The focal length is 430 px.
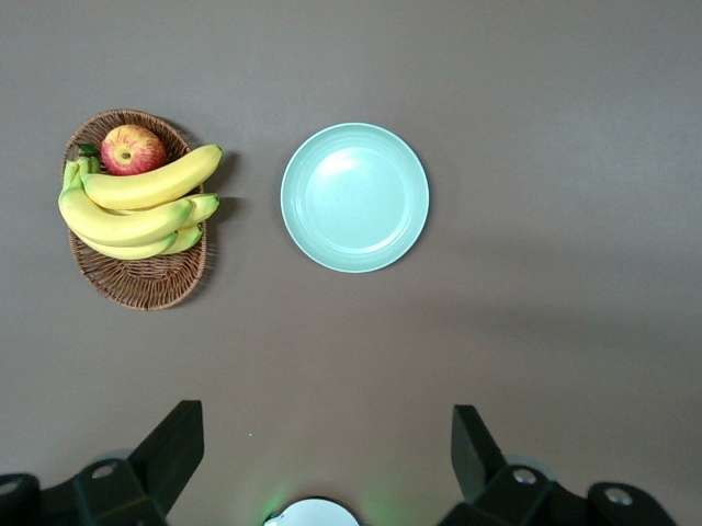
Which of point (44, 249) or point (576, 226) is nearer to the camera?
point (576, 226)

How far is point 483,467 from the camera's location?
0.375 feet

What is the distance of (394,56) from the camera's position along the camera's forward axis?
0.548 meters

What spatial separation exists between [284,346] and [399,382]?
0.184 m

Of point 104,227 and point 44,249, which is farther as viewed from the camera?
point 44,249

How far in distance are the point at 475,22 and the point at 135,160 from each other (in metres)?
0.463

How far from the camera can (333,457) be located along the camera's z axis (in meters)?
0.685

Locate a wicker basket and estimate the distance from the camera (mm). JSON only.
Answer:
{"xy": [148, 283], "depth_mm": 634}

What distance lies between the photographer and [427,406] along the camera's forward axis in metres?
0.650

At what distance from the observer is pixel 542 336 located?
0.611m

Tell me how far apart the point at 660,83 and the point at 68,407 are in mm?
999

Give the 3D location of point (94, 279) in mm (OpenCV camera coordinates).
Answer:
(-380, 18, 618)

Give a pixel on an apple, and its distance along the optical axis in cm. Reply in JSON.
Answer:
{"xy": [132, 150], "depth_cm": 53.1}

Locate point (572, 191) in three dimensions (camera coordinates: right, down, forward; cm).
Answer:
(29.0, -10.2, 56.4)

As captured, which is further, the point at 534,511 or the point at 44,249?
the point at 44,249

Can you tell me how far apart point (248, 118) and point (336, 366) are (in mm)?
380

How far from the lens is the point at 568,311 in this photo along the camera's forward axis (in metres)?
0.599

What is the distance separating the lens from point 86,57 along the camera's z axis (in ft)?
1.907

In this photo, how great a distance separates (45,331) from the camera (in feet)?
2.236
